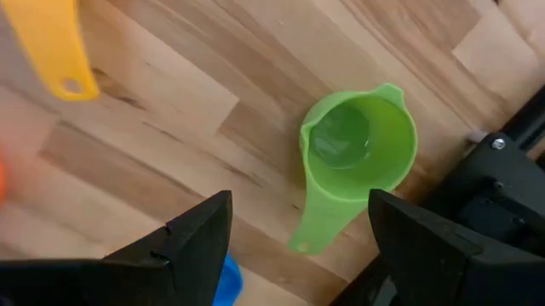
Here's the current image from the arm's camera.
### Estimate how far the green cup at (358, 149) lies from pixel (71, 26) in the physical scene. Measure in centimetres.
21.6

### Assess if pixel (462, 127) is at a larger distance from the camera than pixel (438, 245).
yep

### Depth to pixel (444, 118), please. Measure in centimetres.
24.2

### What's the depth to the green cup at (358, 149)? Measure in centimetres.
23.9

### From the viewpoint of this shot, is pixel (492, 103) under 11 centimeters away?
nope

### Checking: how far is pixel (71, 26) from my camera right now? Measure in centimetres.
15.6

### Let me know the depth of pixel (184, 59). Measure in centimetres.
20.3

